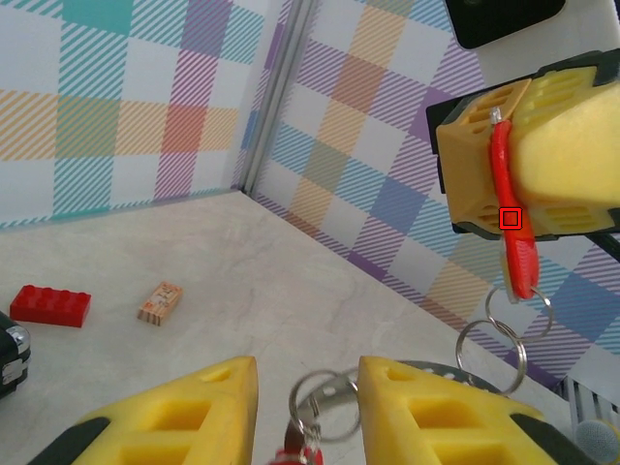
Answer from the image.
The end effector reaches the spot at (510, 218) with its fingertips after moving two inches to the right, one inch up and one inch forward.
